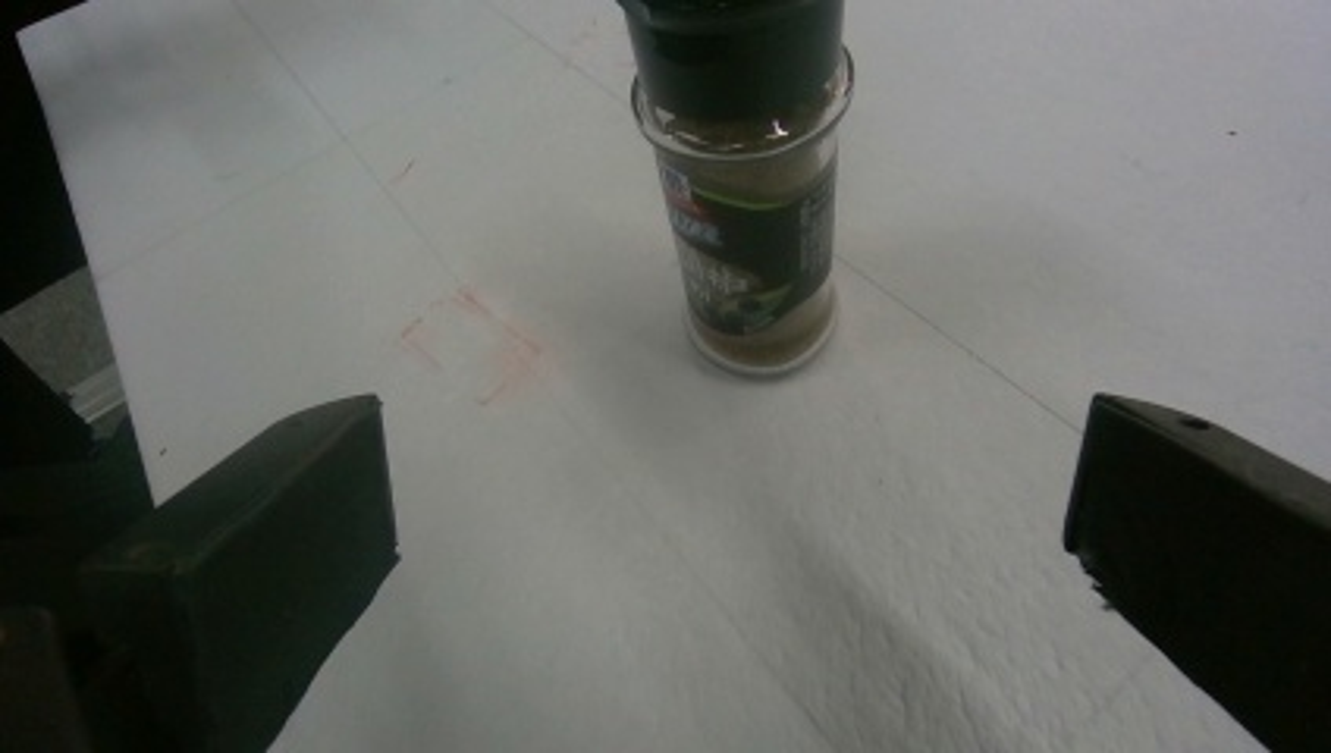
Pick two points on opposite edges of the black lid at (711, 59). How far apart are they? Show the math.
Actual size ≈ 3.4 cm
Opposite edges: (638, 59), (839, 59)
Size in pixels = 839 - 638 = 201 px
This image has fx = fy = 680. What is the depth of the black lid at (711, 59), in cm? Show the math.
Depth = focal length × actual size / size in pixels = 680 × 3.4 / 201 = 11.5 cm
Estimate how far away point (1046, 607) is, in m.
0.141
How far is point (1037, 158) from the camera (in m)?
0.209
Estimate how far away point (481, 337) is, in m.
0.208
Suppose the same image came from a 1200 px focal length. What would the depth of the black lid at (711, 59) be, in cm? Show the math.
Depth = focal length × actual size / size in pixels = 1200 × 3.4 / 201 = 20.3 cm
